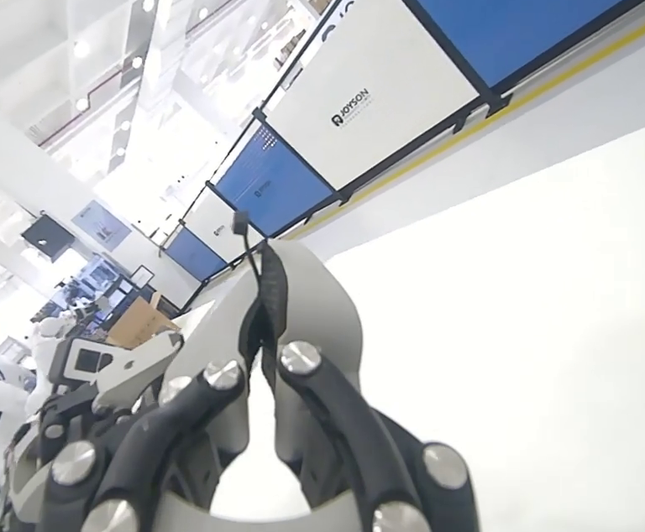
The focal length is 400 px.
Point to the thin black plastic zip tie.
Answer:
(246, 247)

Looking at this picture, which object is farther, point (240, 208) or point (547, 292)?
point (240, 208)

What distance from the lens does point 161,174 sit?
7.087 metres

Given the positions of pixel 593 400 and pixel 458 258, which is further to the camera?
pixel 458 258

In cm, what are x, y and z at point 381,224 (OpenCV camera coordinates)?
(35.6, -25.2, 243.6)

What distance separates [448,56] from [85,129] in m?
7.105

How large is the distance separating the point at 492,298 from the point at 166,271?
5.405m

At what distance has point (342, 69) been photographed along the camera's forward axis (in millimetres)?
2574

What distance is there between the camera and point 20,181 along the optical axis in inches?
176.25

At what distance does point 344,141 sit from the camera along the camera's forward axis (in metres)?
2.988

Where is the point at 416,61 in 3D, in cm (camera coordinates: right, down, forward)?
(54.6, -121.3, 239.1)

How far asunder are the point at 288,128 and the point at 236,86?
5415 mm

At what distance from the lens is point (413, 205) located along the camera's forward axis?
2305 millimetres

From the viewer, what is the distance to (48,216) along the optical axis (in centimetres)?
457.1

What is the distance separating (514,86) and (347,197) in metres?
1.428

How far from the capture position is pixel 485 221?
0.464 metres

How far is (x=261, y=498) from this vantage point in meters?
0.392

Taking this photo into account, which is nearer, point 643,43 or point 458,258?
point 458,258
